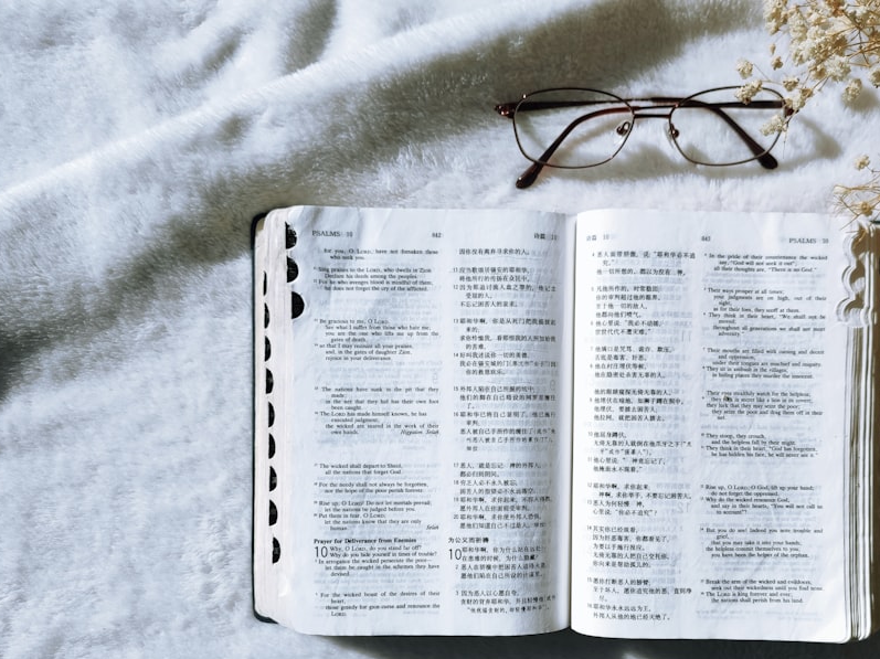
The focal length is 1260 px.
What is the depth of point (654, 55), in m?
0.601
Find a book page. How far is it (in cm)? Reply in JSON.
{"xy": [711, 426], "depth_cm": 57.9}
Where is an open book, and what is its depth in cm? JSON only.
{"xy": [585, 422], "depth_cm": 57.8}
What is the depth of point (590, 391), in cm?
57.6
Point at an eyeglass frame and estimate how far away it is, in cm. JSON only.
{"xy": [642, 115], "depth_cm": 59.7}
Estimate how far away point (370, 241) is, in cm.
57.6
